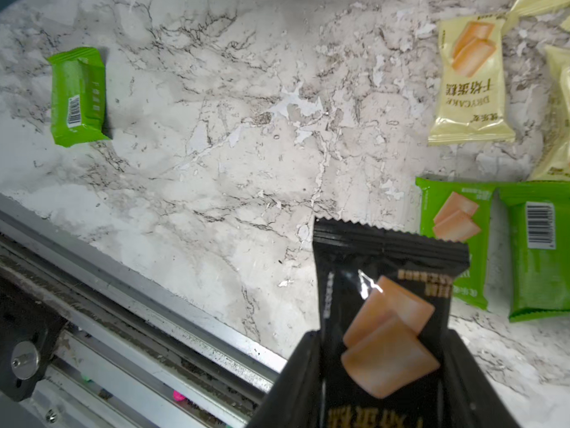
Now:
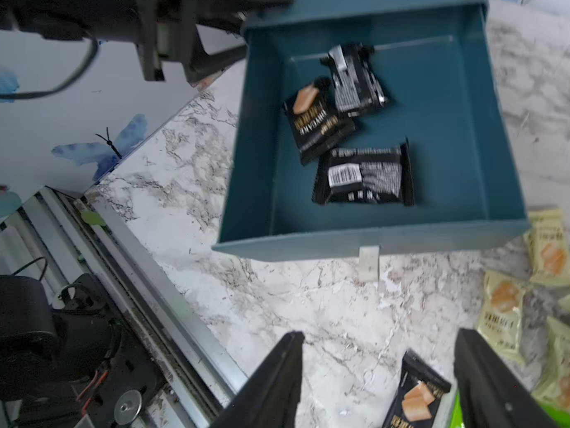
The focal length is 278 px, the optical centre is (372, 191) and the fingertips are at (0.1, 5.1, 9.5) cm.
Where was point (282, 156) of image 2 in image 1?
out of view
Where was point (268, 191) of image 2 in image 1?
out of view
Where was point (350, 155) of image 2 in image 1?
out of view
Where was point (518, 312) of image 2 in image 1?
[497, 63]
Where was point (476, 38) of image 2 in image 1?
out of view
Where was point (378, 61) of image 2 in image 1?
out of view
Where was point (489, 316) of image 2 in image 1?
[452, 88]
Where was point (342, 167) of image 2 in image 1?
out of view
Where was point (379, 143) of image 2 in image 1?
out of view
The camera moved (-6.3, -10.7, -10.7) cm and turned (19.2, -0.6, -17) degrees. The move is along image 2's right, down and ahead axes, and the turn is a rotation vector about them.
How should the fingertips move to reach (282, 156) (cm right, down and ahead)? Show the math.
Same point in image 1: out of view, so can't triangulate
Depth: about 24.8 cm
Right of the camera: about -8.0 cm
Down from the camera: about -2.9 cm
From the fingertips = (right, down, depth) - fingertips = (-8.0, -2.9, 24.8) - (0.1, 5.1, 9.5) = (-8.1, -8.0, 15.3) cm
Between the fingers? no
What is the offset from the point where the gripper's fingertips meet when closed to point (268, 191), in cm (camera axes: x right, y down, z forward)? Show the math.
Same point in image 1: out of view, so can't triangulate
Depth: about 23.2 cm
Right of the camera = (x - centre x) * depth / focal length = (268 - 372) * 23.2 / 278 = -8.7 cm
Down from the camera = (y - centre y) * depth / focal length = (191 - 191) * 23.2 / 278 = 0.0 cm
From the fingertips = (right, down, depth) - fingertips = (-8.7, 0.0, 23.2) - (0.1, 5.1, 9.5) = (-8.8, -5.1, 13.7) cm
Between the fingers? no
